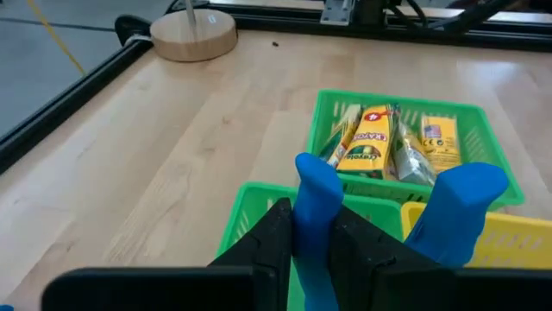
[INFO] the green tray at column 479, row 147 depth along approach from the jaw tips: 13.1cm
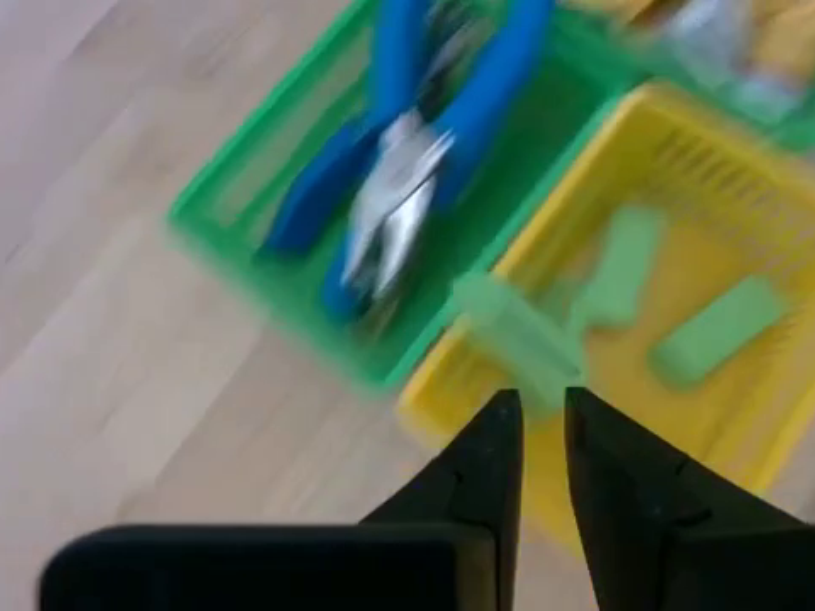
[INFO] the yellow slotted plastic tray at column 764, row 219 depth along approach from the jaw tips: 12.0cm
